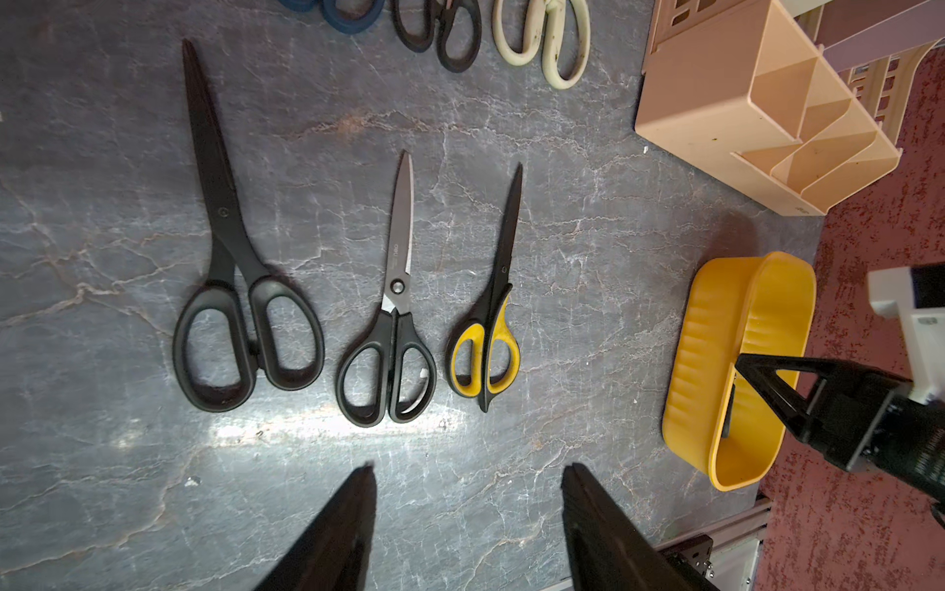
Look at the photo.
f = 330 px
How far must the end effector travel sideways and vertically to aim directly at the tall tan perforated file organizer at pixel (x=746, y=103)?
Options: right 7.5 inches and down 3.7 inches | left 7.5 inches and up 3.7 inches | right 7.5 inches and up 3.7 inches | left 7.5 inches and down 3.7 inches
right 7.5 inches and up 3.7 inches
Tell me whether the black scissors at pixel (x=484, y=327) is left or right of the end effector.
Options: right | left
right
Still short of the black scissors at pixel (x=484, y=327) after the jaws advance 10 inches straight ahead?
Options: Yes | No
No
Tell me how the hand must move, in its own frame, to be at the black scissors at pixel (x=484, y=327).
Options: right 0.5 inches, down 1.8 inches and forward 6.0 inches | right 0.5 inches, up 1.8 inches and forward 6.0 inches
right 0.5 inches, down 1.8 inches and forward 6.0 inches
